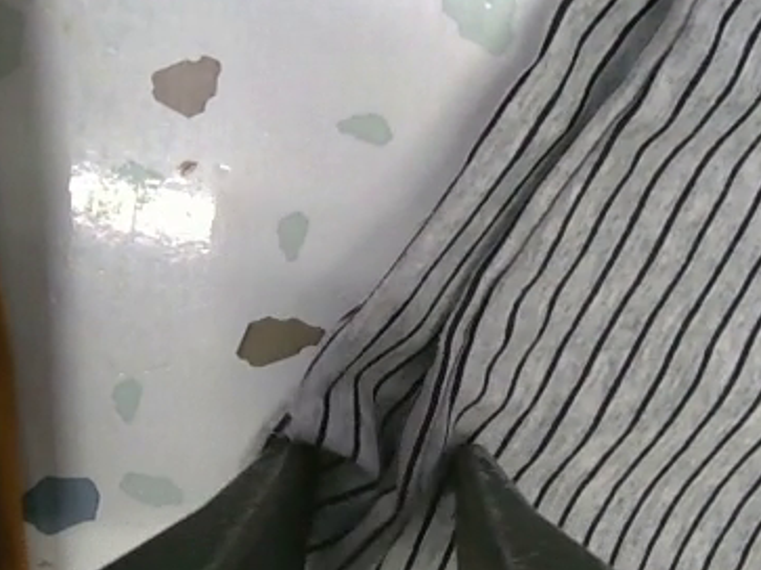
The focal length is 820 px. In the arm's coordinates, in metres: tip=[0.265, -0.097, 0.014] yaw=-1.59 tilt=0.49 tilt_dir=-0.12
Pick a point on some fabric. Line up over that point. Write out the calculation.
Fabric: pixel (736, 288)
Where the gripper would land: (381, 462)
Error right in the image ≈ 0.061 m
Error up in the image ≈ 0.032 m
Image right, in the arm's axes = (cos(yaw), sin(yaw)) = (cos(-1.59), sin(-1.59)) = (-0.019, -1.000)
Image up, in the arm's axes = (-sin(yaw), cos(yaw)) = (1.000, -0.019)
Move = error right × image right + error up × image up = 0.061 × (-0.019, -1.000) + 0.032 × (1.000, -0.019) = (0.031, -0.062) m
Goal = tip + move = (0.265, -0.097) + (0.031, -0.062) = (0.296, -0.159) m
Distance to move = √(0.031² + (-0.062)²) = 0.069 m
Lined up to begin with (within 0.02 m)? 0.069 ≥ 0.02, so no
